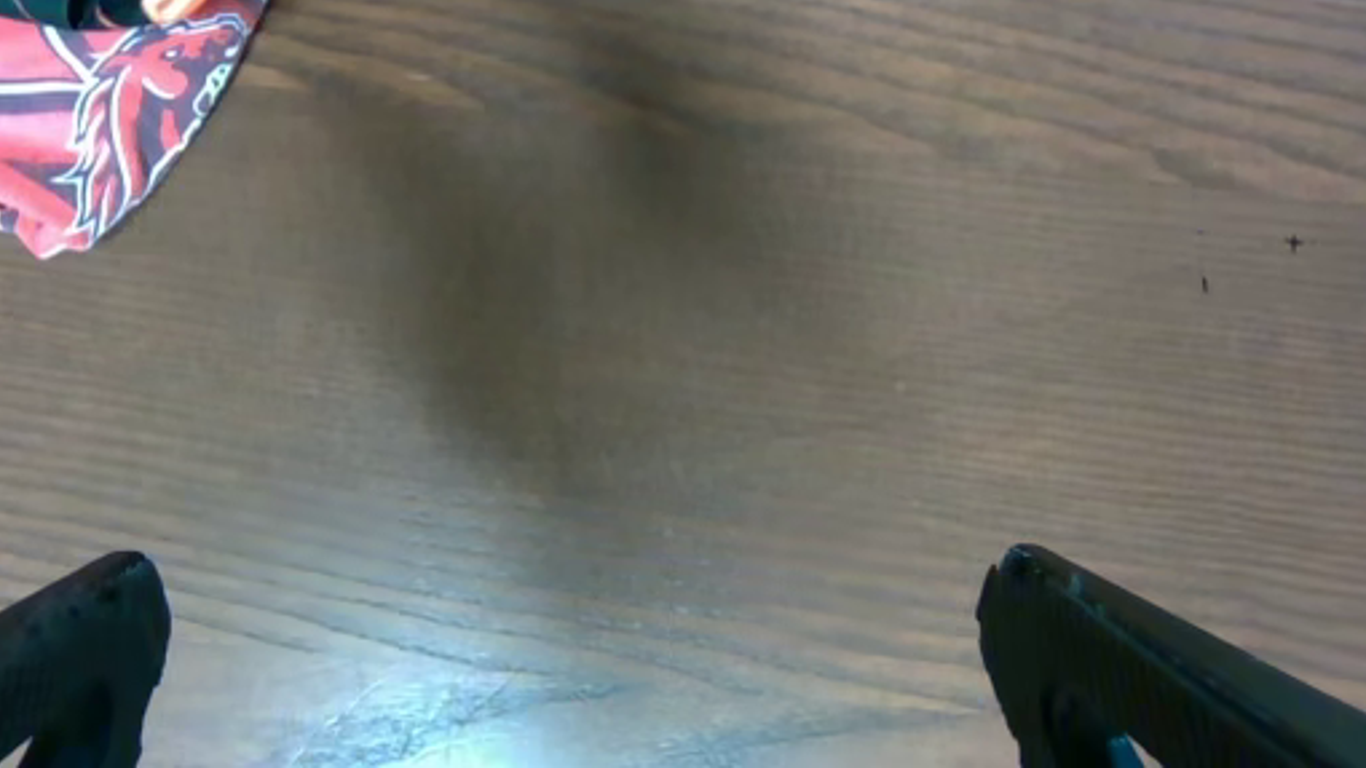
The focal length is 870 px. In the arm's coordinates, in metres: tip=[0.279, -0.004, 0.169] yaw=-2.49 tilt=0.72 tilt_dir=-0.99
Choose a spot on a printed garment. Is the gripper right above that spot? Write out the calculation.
Printed garment: pixel (30, 116)
Where the gripper would land: (537, 550)
Error right in the picture ≈ -0.161 m
Error up in the picture ≈ 0.129 m
Picture right, in the arm's axes = (cos(yaw), sin(yaw)) = (cos(-2.49), sin(-2.49)) = (-0.795, -0.606)
Picture up, in the arm's axes = (-sin(yaw), cos(yaw)) = (0.606, -0.795)
Move = error right · picture right + error up · picture up = -0.161 · (-0.795, -0.606) + 0.129 · (0.606, -0.795) = (0.206, -0.005) m
Goal = tip + move = (0.279, -0.004) + (0.206, -0.005) = (0.485, -0.009) m
Distance to move = √(0.206² + (-0.005)²) = 0.206 m
Lined up (within 0.02 m)? 0.206 ≥ 0.02, so no
